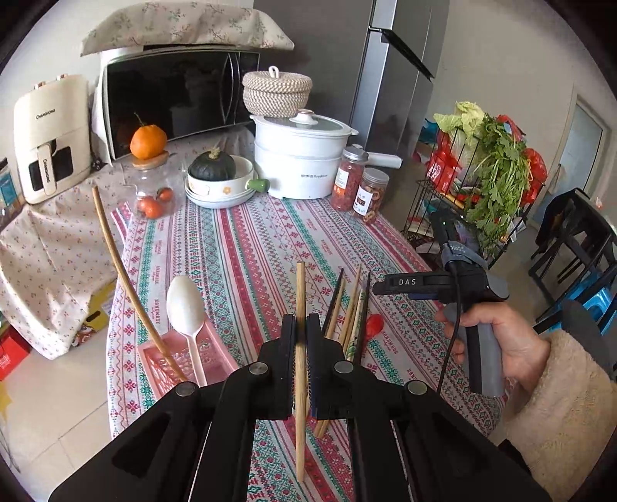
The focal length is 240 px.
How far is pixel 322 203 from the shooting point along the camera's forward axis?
1.865 feet

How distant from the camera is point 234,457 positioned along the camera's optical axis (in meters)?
0.04

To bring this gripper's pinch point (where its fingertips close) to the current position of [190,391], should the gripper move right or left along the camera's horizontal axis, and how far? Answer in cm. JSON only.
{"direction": "left", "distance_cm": 3.7}

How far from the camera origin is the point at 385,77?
0.53 meters

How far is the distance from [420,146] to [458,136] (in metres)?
2.43

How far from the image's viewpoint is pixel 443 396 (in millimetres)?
249

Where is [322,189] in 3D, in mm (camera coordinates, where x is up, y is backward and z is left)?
(170, -543, -49)

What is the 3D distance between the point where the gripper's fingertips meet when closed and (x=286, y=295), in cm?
23.2

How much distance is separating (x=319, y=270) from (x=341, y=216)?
18.8 centimetres

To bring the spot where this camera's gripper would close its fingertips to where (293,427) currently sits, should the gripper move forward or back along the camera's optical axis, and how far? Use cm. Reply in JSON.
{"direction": "forward", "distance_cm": 9.0}

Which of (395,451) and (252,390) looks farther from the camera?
(252,390)

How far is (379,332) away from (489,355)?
170 mm

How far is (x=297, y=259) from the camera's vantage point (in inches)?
16.58

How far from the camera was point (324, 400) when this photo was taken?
0.220ft

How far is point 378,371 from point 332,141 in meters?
0.44

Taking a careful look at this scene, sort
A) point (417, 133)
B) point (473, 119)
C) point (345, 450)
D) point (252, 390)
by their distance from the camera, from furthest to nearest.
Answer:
point (417, 133) → point (473, 119) → point (345, 450) → point (252, 390)

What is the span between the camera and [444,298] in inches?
8.46

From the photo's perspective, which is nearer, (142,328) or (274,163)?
(142,328)

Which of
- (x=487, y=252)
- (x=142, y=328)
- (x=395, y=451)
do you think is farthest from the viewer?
(x=487, y=252)

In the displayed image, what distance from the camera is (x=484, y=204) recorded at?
1.087 feet

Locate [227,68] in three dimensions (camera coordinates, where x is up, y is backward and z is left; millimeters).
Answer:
(538, -478, 208)

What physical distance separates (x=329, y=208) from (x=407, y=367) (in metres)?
0.40

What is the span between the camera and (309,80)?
1.468 ft

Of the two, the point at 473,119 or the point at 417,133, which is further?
the point at 417,133

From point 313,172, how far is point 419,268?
0.30 meters

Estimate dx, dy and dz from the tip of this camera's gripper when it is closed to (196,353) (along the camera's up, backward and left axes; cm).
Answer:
(-5.2, -6.3, 9.8)

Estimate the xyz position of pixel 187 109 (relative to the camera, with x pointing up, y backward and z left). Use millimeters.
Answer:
(402, -483, 302)
